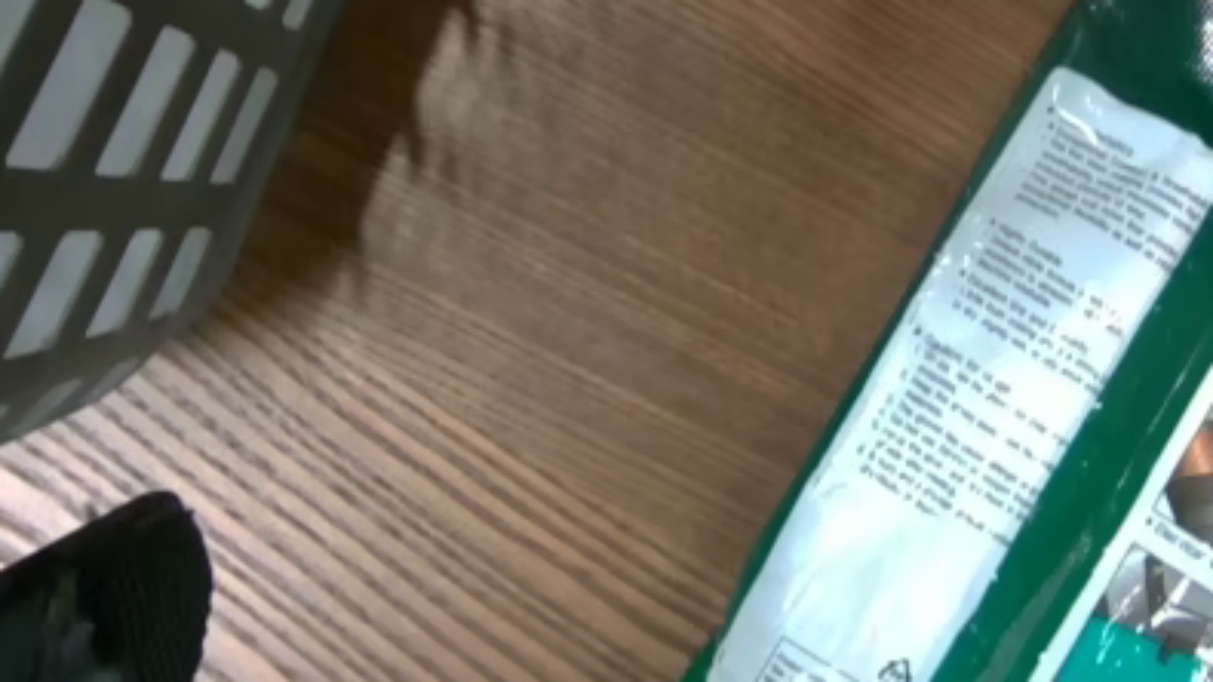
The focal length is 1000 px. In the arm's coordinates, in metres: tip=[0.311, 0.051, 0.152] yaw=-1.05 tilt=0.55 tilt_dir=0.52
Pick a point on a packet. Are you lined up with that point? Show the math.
Packet: at (1205, 317)
Spot straight below the gripper: (720, 383)
Gap right in the picture ≈ 0.120 m
Gap up in the picture ≈ 0.019 m
Picture right, in the arm's axes = (cos(yaw), sin(yaw)) = (cos(-1.05), sin(-1.05)) = (0.498, -0.867)
Picture up, in the arm's axes = (-sin(yaw), cos(yaw)) = (0.867, 0.498)
Move = gap right × picture right + gap up × picture up = 0.120 × (0.498, -0.867) + 0.019 × (0.867, 0.498) = (0.076, -0.095) m
Goal = tip + move = (0.311, 0.051) + (0.076, -0.095) = (0.387, -0.044) m
Distance to move = √(0.076² + (-0.095)²) = 0.122 m
Lined up (within 0.02 m)? 0.122 ≥ 0.02, so no
